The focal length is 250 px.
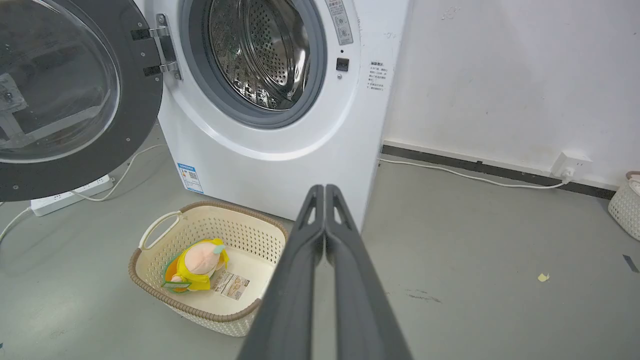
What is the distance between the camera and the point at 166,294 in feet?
1.762

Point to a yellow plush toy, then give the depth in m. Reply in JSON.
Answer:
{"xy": [197, 262], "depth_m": 0.504}

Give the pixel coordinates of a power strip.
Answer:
(68, 196)

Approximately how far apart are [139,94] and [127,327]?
51.7cm

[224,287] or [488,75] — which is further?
[488,75]

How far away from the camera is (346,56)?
1.458ft

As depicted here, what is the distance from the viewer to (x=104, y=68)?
0.433 meters

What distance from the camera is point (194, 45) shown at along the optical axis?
1.794ft

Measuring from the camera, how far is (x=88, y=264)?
637mm

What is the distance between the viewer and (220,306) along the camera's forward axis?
0.560 m

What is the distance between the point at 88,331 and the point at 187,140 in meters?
0.499

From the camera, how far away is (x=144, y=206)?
0.813m

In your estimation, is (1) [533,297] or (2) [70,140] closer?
(2) [70,140]

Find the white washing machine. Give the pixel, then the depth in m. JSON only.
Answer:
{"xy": [279, 149], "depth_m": 0.612}

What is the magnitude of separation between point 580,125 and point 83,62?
137.1 cm

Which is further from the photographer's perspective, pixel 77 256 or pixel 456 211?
pixel 456 211

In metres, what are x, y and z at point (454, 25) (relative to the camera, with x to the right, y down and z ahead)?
(0.433, -0.488, 0.767)

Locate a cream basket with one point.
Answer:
[149,234]

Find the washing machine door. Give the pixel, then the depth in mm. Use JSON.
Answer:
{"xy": [64, 95], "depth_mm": 416}

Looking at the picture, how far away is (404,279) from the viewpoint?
640 mm

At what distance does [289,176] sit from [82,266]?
0.613 meters

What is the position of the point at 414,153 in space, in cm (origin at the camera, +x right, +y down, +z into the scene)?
(41.0, -10.5, 105.9)
